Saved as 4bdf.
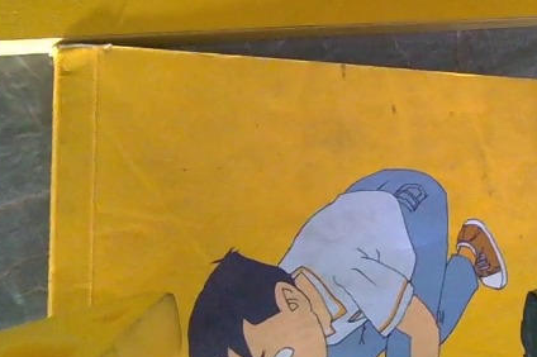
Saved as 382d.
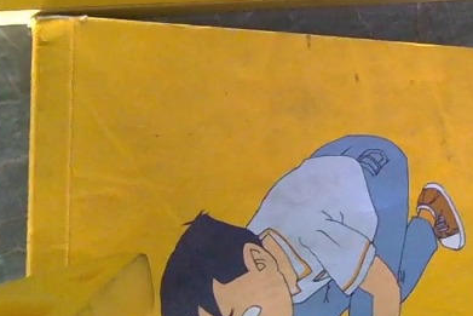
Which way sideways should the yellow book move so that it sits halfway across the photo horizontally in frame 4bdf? left
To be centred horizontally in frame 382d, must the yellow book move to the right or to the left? left
